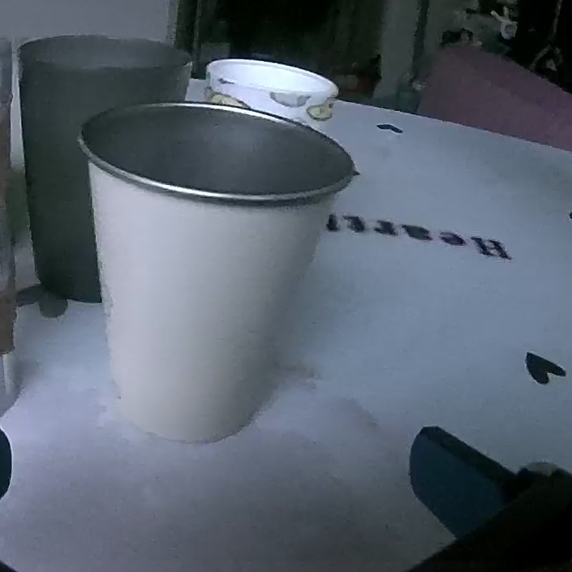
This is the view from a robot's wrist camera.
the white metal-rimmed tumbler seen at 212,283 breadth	0.06 m
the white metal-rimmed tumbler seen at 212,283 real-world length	0.11 m
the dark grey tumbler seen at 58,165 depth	0.23 m
